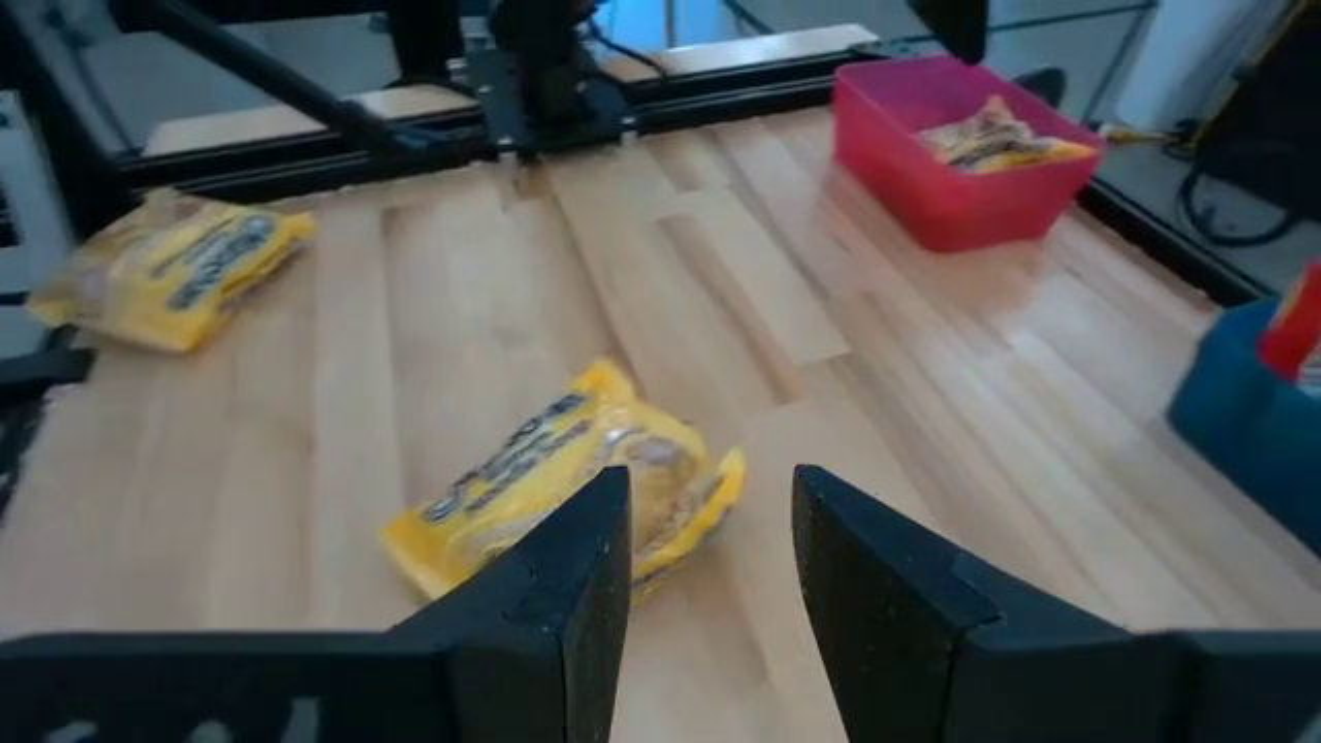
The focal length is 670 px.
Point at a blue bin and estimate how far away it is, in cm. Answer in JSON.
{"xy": [1245, 415], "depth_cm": 32.8}
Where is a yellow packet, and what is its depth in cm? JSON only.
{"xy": [149, 287], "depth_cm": 41.0}
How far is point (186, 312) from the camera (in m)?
0.410
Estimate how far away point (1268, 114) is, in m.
1.866
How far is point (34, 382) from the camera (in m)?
0.391
